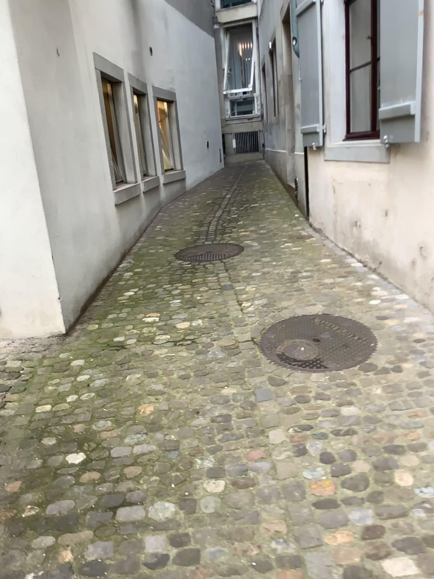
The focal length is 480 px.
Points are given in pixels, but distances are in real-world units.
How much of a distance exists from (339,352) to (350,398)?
47cm

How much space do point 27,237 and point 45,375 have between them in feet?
3.32

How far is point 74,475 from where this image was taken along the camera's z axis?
2.15 meters

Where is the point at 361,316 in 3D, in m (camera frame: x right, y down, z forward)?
(1.00, 0.23, 3.30)

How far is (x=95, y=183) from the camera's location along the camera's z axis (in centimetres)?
442

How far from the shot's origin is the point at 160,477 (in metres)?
2.09

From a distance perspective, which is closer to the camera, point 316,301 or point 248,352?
point 248,352

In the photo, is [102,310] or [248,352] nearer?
[248,352]

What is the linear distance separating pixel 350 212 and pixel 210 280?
1405 millimetres

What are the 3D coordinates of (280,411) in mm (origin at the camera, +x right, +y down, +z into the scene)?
(325, 649, 2426)

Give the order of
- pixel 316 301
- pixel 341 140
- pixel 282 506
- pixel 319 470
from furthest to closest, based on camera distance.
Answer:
1. pixel 341 140
2. pixel 316 301
3. pixel 319 470
4. pixel 282 506

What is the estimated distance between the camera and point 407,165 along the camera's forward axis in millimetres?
3266

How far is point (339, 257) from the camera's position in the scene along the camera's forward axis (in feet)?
14.7

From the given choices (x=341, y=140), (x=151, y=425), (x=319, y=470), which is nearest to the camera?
(x=319, y=470)

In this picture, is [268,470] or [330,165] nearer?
[268,470]

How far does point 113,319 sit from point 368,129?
105 inches

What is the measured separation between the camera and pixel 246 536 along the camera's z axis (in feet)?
5.81

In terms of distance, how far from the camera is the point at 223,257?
4785mm

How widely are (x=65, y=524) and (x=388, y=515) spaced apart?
1.24m

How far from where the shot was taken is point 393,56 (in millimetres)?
3279

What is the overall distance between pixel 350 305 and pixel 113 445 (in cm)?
198

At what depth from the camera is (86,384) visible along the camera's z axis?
285 cm

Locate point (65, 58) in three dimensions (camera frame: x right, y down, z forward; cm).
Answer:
(-120, -179, 383)
